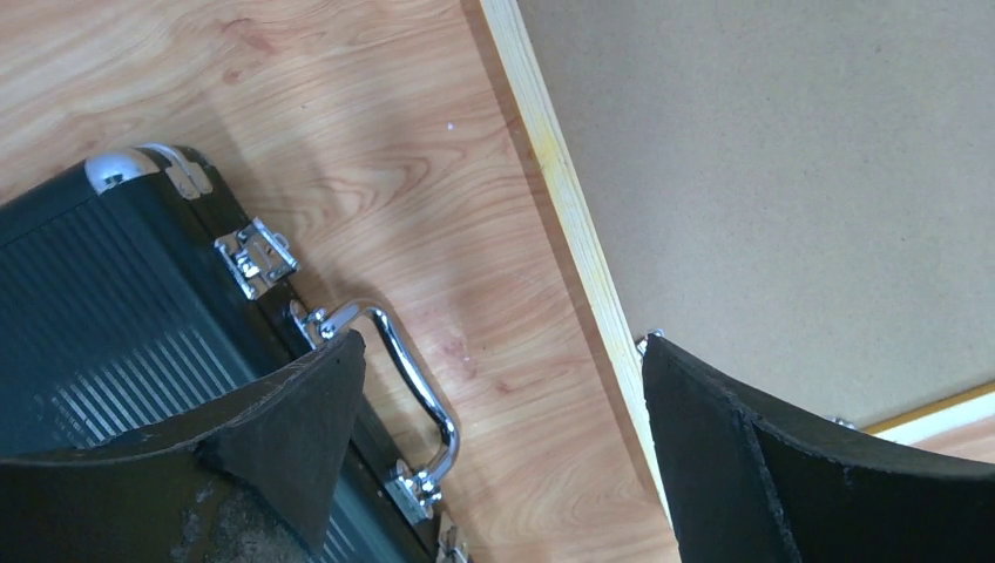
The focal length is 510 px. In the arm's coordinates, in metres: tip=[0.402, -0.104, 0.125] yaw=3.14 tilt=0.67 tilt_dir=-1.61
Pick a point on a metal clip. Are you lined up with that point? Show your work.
Metal clip: at (254, 249)
Spot straight below the gripper: (495, 271)
Error right in the image ≈ -0.100 m
Error up in the image ≈ 0.018 m
Image right, in the arm's axes = (cos(yaw), sin(yaw)) = (cos(3.14), sin(3.14)) = (-1.000, 0.002)
Image up, in the arm's axes = (-sin(yaw), cos(yaw)) = (-0.002, -1.000)
Move = error right * image right + error up * image up = -0.100 * (-1.000, 0.002) + 0.018 * (-0.002, -1.000) = (0.100, -0.018) m
Target = tip + move = (0.402, -0.104) + (0.100, -0.018) = (0.502, -0.122) m
Length of the move = sqrt(0.100^2 + (-0.018)^2) = 0.102 m
Lined up (within 0.02 m)? 0.102 >= 0.02, so no
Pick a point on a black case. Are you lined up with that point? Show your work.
Black case: at (140, 334)
Spot straight below the gripper: (495, 271)
Error right in the image ≈ -0.138 m
Error up in the image ≈ -0.013 m
Image right, in the arm's axes = (cos(yaw), sin(yaw)) = (cos(3.14), sin(3.14)) = (-1.000, 0.002)
Image up, in the arm's axes = (-sin(yaw), cos(yaw)) = (-0.002, -1.000)
Move = error right * image right + error up * image up = -0.138 * (-1.000, 0.002) + (-0.013) * (-0.002, -1.000) = (0.138, 0.013) m
Target = tip + move = (0.402, -0.104) + (0.138, 0.013) = (0.540, -0.091) m
Length of the move = sqrt(0.138^2 + 0.013^2) = 0.139 m
Lined up (within 0.02 m)? 0.139 >= 0.02, so no
